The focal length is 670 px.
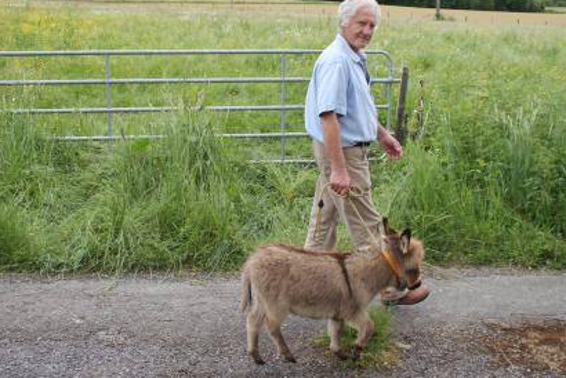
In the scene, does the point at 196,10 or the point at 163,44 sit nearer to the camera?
the point at 163,44

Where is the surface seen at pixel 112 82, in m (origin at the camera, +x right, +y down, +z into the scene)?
(-1.96, -1.23, 7.79)

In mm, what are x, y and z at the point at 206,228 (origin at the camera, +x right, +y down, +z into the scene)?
(-655, 335, 5835)

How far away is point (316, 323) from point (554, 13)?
222 ft

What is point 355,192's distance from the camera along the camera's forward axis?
4.55 m

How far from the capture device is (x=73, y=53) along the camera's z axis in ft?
25.1

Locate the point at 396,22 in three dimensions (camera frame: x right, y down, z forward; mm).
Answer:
(5256, -7675, 30542)

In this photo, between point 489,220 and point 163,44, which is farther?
point 163,44

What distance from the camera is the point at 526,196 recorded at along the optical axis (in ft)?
20.5

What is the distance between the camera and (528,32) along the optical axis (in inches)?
1119

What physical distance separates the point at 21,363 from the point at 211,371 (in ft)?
3.74

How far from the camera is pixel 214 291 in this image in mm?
5212

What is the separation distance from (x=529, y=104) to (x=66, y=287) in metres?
5.06

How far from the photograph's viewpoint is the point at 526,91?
27.4ft

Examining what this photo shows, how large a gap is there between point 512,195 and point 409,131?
1955mm

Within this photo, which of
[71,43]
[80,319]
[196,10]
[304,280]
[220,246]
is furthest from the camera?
[196,10]

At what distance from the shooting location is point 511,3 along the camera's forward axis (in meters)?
66.9

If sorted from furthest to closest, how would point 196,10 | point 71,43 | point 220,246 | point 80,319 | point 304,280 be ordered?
1. point 196,10
2. point 71,43
3. point 220,246
4. point 80,319
5. point 304,280

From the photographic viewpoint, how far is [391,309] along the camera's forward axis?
4.93 m

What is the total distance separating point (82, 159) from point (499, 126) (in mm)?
4448

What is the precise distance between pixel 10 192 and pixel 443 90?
6115 millimetres

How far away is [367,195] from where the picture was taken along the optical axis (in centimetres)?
465

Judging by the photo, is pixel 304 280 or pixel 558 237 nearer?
pixel 304 280
